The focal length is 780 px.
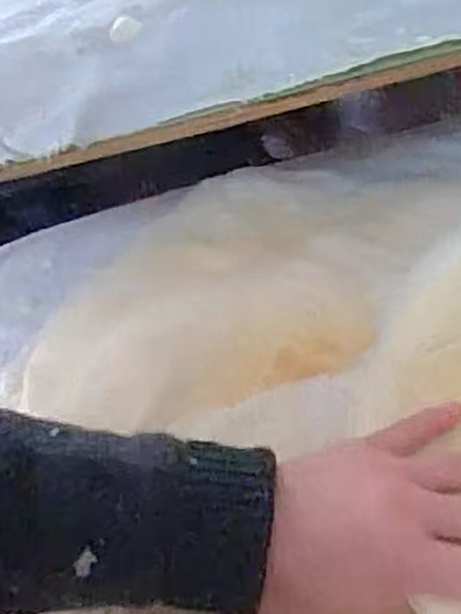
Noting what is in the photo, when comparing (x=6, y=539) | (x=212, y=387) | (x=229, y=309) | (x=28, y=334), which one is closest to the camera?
(x=6, y=539)

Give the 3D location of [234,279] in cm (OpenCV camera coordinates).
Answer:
(0.3, -2.1, 55.2)

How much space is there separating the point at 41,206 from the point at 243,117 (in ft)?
1.153

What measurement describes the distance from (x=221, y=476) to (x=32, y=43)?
0.338m

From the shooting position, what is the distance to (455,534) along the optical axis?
356 millimetres

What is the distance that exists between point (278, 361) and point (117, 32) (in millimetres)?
257

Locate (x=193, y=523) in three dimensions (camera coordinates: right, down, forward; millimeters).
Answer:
(-14, 90, 355)

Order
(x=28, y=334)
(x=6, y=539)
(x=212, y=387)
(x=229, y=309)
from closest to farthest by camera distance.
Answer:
(x=6, y=539) < (x=212, y=387) < (x=229, y=309) < (x=28, y=334)

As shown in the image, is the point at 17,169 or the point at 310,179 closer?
the point at 17,169

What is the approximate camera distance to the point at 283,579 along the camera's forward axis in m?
0.359

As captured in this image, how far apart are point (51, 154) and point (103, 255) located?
0.148 metres

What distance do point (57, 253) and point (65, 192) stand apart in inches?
6.00

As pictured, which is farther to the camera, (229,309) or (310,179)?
(310,179)

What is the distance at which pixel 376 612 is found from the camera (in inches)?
13.90

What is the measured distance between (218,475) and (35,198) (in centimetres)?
51.9

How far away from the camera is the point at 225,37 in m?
0.542

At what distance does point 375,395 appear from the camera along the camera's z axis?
1.473ft

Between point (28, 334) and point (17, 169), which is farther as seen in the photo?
point (28, 334)

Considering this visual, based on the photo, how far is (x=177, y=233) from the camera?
0.623 meters

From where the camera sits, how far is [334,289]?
0.514 meters

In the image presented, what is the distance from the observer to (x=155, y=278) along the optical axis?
0.586m

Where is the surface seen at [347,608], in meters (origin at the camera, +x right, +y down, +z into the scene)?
(0.051, 0.127, 0.356)

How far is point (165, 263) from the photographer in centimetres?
59.9
